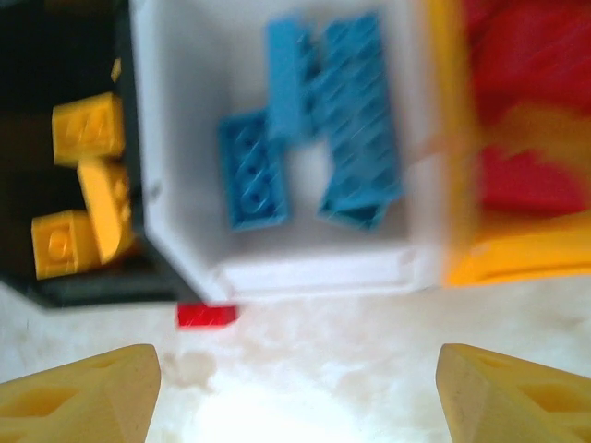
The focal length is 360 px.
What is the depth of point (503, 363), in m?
0.078
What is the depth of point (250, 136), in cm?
20.4
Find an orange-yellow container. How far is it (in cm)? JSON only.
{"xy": [495, 246], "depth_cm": 15.2}
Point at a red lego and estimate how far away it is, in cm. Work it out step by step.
Pixel: (191, 316)
Edges: (177, 316), (236, 316)
Span in the image = 236 - 177 = 59 px
True span ≈ 3.5 cm
Depth = focal length × true span / span in the image = 360 × 3.5 / 59 = 21.4 cm
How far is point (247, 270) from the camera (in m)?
0.181
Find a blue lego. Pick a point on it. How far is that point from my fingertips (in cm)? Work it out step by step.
Where the fingertips would meet: at (298, 362), depth ≈ 9.3 cm
Blue lego: at (251, 159), depth ≈ 20.3 cm
Ahead = object depth - fingertip depth = 20.3 - 9.3 = 11.0 cm
Right of the fingertips ≈ -2.5 cm
Down from the fingertips ≈ -7.2 cm
Straight-line distance = √(ahead² + right² + down²) = √(11.0² + (-2.5)² + (-7.2)²) = 13.4 cm
